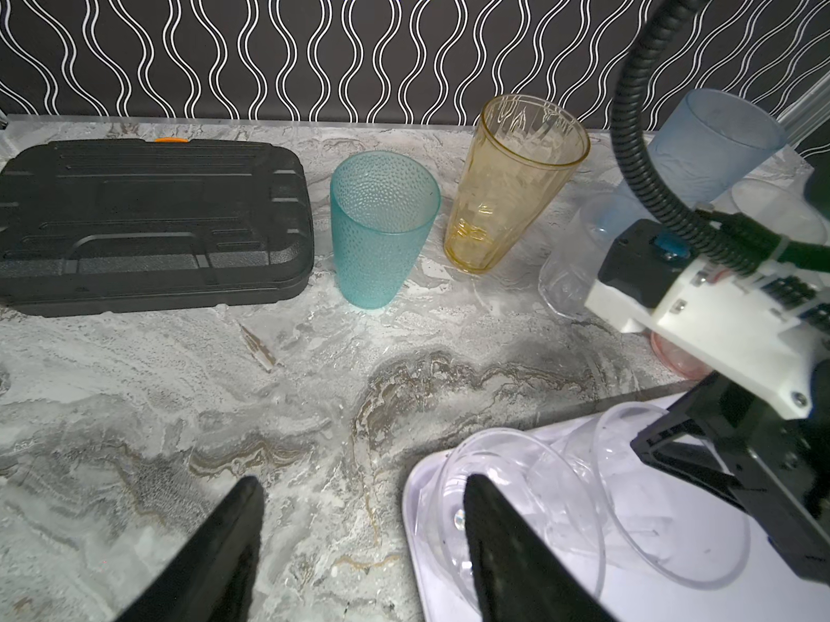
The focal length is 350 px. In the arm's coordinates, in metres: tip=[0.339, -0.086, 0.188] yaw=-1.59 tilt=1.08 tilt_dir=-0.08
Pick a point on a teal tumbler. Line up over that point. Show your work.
Teal tumbler: at (383, 191)
Going straight down, the gripper lands at: (335, 531)
Error right in the image: about 0.023 m
Error up in the image: about 0.214 m
Image right, in the arm's axes = (cos(yaw), sin(yaw)) = (cos(-1.59), sin(-1.59)) = (-0.019, -1.000)
Image up, in the arm's axes = (-sin(yaw), cos(yaw)) = (1.000, -0.019)
Move = error right * image right + error up * image up = 0.023 * (-0.019, -1.000) + 0.214 * (1.000, -0.019) = (0.214, -0.027) m
Goal = tip + move = (0.339, -0.086) + (0.214, -0.027) = (0.553, -0.113) m
Distance to move = sqrt(0.214^2 + (-0.027)^2) = 0.216 m
Lined up to begin with (within 0.02 m)? 0.216 >= 0.02, so no
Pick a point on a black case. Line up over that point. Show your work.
Black case: at (120, 226)
Going straight down, the gripper lands at: (335, 531)
Error right in the image: about -0.176 m
Error up in the image: about 0.181 m
Image right, in the arm's axes = (cos(yaw), sin(yaw)) = (cos(-1.59), sin(-1.59)) = (-0.019, -1.000)
Image up, in the arm's axes = (-sin(yaw), cos(yaw)) = (1.000, -0.019)
Move = error right * image right + error up * image up = -0.176 * (-0.019, -1.000) + 0.181 * (1.000, -0.019) = (0.184, 0.173) m
Goal = tip + move = (0.339, -0.086) + (0.184, 0.173) = (0.523, 0.087) m
Distance to move = sqrt(0.184^2 + 0.173^2) = 0.253 m
Lined up to begin with (within 0.02 m)? 0.253 >= 0.02, so no
